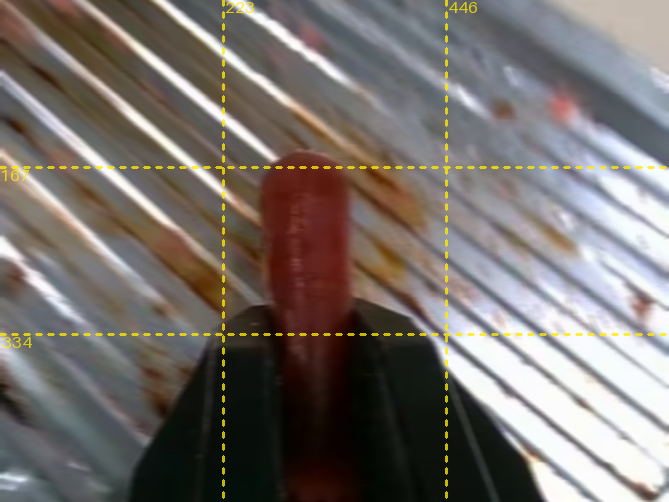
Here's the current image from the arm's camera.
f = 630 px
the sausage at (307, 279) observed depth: 0.09 m.
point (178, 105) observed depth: 0.14 m.
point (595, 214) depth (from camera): 0.14 m.
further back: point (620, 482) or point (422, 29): Point (422, 29).
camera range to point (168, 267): 0.13 m.
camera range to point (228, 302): 0.12 m.
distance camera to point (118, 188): 0.13 m.
